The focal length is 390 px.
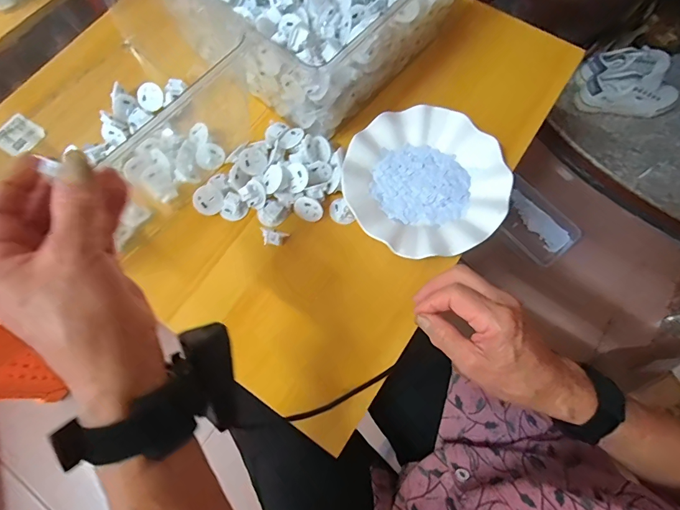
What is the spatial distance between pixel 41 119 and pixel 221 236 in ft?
0.966

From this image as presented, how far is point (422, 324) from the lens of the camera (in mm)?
349

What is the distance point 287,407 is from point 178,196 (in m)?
0.263

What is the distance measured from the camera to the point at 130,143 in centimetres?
45.0

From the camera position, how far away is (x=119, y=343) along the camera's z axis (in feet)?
0.652

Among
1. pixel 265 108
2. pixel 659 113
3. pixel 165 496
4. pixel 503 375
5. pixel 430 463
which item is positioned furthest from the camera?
pixel 659 113

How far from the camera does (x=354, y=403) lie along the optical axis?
38.3 cm

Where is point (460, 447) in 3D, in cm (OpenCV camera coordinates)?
(12.1, 19.5, 39.8)

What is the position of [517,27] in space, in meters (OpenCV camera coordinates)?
(0.243, -0.313, 0.541)

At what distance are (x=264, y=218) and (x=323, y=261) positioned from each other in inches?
3.24

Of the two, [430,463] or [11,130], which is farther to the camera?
[11,130]

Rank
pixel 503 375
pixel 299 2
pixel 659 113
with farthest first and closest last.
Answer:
pixel 659 113 > pixel 299 2 > pixel 503 375

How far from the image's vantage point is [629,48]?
1.017 metres

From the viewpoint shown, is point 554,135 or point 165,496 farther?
point 554,135

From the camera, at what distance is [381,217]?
0.435 m

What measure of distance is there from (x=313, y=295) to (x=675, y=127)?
1.147 meters

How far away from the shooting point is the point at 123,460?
200mm

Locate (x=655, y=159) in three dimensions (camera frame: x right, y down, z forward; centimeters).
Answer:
(78.7, -23.9, 99.6)

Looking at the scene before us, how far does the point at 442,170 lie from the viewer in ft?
1.499

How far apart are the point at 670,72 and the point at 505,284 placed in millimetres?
762

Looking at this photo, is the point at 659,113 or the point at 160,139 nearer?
the point at 160,139

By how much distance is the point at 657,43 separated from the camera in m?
1.078

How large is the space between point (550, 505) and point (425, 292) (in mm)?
185
